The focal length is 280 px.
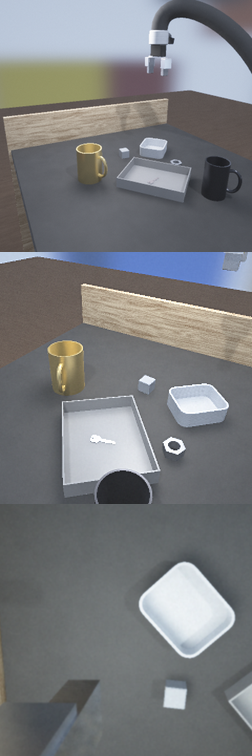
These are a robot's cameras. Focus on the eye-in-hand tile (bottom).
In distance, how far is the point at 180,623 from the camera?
438 millimetres

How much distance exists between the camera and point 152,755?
499 millimetres

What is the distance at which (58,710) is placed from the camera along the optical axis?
91 mm

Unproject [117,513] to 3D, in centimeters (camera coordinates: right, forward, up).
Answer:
(-1.2, 42.0, 17.6)

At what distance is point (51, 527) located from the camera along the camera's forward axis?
0.441 meters

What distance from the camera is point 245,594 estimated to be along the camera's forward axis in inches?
16.35

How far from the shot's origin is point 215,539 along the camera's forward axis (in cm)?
40.5

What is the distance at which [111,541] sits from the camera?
431 mm

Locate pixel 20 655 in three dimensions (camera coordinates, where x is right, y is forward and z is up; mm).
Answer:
(-170, 496, -39)

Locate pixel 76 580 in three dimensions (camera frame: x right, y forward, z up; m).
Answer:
(-0.075, 0.453, 0.078)

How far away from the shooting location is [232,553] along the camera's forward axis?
1.329ft

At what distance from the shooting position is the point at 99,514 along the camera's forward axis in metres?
0.425
